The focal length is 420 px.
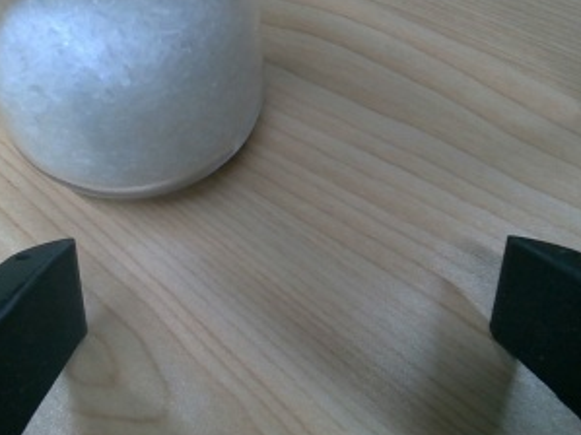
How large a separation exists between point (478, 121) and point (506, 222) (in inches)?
1.33

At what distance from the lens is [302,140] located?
0.400 feet

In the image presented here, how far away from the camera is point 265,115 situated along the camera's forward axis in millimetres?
125

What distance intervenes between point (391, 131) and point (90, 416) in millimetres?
107

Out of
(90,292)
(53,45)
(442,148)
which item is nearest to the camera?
(53,45)

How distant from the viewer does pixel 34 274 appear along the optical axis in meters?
0.062

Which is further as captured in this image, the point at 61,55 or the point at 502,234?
the point at 502,234

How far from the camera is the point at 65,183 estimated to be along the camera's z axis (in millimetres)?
99

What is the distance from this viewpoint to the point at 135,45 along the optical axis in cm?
7.6

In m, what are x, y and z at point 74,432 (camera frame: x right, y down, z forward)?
(-0.044, 0.044, 0.082)

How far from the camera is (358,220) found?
11.2 centimetres

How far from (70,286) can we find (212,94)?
0.049 m

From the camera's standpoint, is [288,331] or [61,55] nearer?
[61,55]

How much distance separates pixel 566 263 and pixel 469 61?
0.299ft

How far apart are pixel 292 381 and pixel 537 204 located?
0.081 m

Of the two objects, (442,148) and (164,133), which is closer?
(164,133)

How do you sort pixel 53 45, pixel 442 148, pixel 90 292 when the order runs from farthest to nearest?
pixel 442 148, pixel 90 292, pixel 53 45

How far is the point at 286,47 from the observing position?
13.9 cm

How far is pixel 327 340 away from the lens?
0.097 m

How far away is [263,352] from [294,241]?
1.12 inches

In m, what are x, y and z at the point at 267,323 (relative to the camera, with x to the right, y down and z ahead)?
(-0.006, 0.024, 0.097)

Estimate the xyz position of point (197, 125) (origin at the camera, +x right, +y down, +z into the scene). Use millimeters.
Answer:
(-21, -20, 92)

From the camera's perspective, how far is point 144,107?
8.3 centimetres
